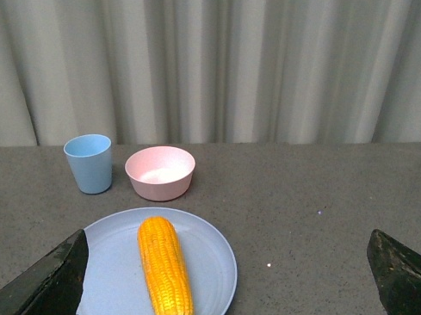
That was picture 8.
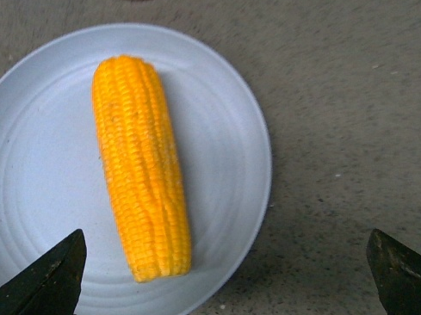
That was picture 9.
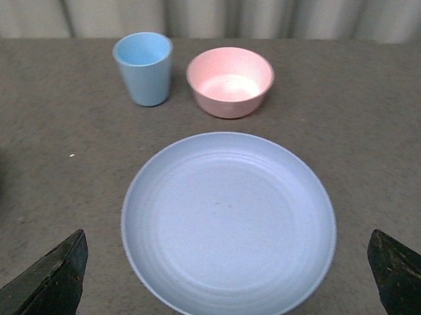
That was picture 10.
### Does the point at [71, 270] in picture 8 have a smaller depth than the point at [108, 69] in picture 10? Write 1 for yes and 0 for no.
1

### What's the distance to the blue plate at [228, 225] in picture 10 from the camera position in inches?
14.8

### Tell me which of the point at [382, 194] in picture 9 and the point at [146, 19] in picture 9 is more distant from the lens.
point at [146, 19] in picture 9

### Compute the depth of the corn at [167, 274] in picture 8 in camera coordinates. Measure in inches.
14.6

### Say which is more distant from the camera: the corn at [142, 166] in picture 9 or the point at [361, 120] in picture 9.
point at [361, 120] in picture 9

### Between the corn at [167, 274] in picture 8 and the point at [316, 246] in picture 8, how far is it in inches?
8.7

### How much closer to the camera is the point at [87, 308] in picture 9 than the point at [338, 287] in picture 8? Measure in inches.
8.0

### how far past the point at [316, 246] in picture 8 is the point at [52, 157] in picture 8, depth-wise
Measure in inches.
7.9

